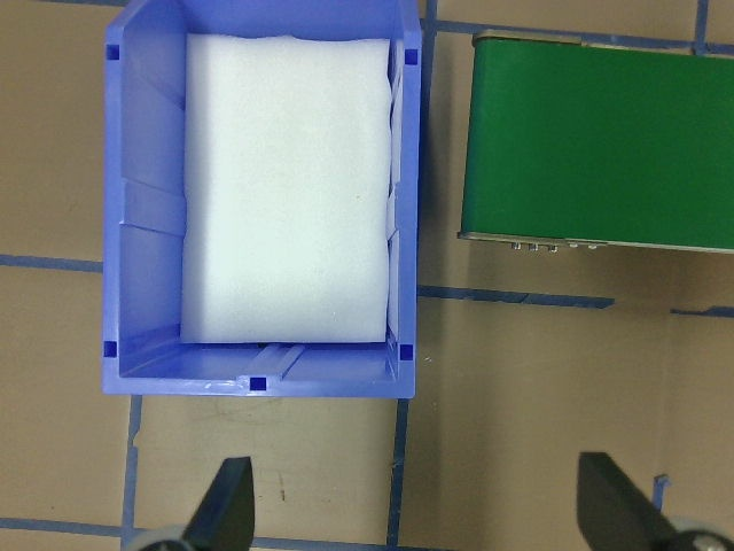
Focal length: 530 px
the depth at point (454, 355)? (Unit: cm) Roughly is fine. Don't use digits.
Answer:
forty-eight centimetres
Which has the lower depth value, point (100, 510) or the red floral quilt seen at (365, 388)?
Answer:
not found
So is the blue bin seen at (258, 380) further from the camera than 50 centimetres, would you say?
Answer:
nope
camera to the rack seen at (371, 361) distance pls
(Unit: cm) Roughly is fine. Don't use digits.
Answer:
not in view
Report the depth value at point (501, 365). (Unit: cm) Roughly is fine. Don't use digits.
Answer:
forty-eight centimetres
